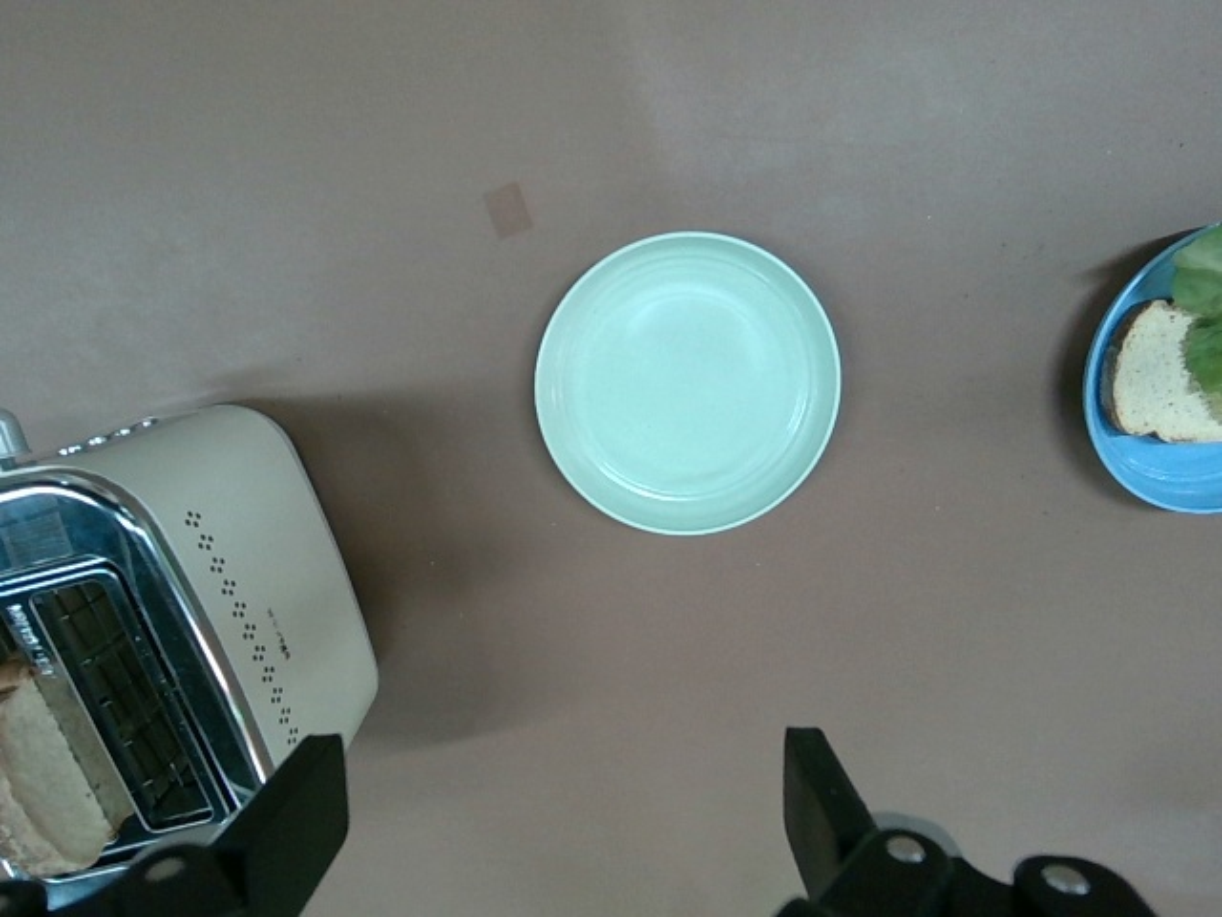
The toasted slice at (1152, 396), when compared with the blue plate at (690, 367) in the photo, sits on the right.
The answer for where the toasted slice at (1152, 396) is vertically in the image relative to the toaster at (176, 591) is up.
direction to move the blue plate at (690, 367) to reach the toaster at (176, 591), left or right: left
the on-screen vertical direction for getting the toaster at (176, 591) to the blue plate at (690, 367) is up
